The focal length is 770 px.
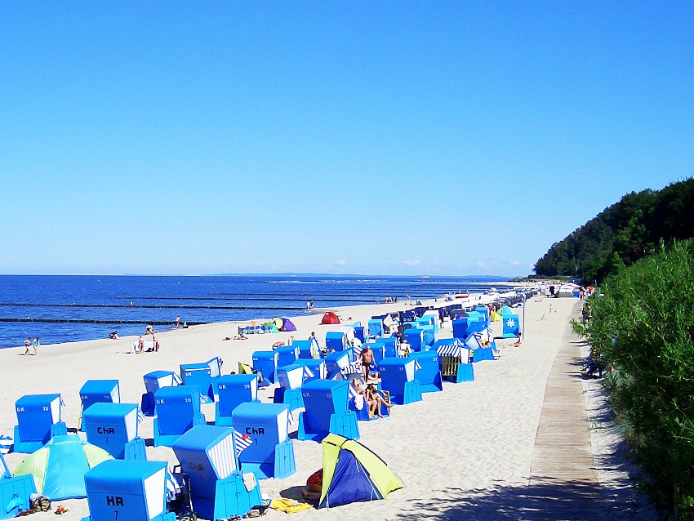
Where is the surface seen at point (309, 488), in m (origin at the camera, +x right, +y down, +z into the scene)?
(-0.53, 3.26, 10.74)

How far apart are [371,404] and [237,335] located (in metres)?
26.8

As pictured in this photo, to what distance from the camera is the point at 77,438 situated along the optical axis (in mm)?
11722

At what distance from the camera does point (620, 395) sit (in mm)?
8377

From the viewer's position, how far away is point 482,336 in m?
29.1

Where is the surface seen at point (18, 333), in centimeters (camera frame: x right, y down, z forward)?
(-2395, 534, 5517)

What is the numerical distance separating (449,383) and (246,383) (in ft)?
24.8

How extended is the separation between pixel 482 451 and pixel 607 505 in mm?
3522

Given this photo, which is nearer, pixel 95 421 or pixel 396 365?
pixel 95 421

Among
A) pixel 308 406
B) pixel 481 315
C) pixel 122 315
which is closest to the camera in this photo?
pixel 308 406

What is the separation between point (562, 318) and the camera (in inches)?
2001

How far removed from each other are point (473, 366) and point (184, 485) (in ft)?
52.7

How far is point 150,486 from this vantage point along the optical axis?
8.21m

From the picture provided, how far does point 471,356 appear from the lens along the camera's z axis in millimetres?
23380

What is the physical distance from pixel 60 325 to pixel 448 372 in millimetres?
49744

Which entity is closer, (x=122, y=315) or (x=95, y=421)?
(x=95, y=421)

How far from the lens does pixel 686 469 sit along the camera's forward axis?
6.87 meters

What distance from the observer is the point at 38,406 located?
1475 centimetres

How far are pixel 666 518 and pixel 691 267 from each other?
9.62 feet

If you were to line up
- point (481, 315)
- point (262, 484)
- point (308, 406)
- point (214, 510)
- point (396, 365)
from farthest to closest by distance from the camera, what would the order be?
1. point (481, 315)
2. point (396, 365)
3. point (308, 406)
4. point (262, 484)
5. point (214, 510)

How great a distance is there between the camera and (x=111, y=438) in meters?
12.9

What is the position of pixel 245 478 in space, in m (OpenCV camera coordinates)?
(-1.37, 2.94, 10.11)

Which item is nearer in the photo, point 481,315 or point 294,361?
point 294,361
